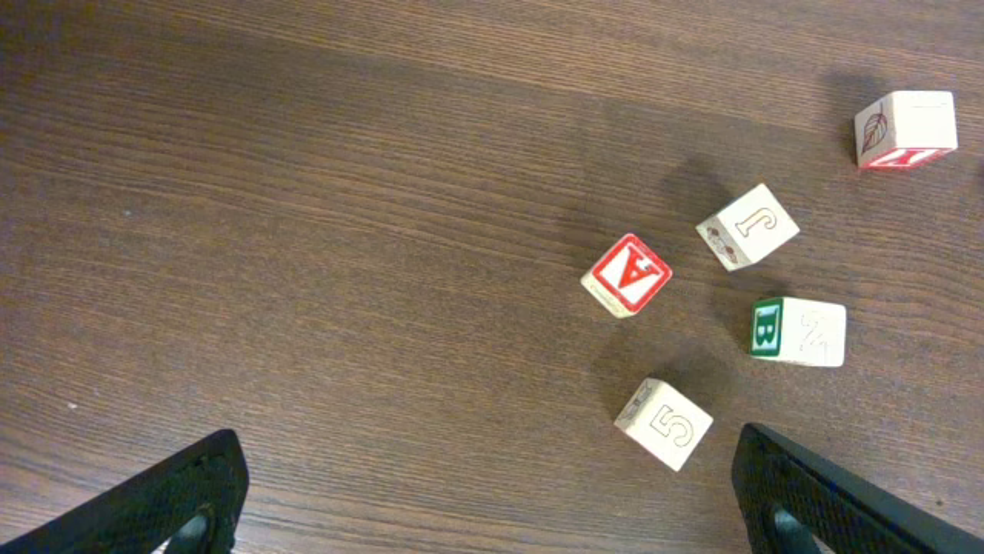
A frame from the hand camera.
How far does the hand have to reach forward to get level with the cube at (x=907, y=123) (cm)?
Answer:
19.3
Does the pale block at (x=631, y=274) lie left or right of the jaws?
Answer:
right
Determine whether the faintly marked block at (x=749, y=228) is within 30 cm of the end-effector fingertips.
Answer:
yep
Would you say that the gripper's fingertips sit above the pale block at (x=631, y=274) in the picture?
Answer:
nope
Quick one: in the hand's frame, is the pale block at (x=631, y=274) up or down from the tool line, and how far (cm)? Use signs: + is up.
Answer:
-3.3
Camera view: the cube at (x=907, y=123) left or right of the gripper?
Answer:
right
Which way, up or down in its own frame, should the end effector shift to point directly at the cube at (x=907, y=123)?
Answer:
up
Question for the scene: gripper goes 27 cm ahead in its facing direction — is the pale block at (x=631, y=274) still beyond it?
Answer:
nope
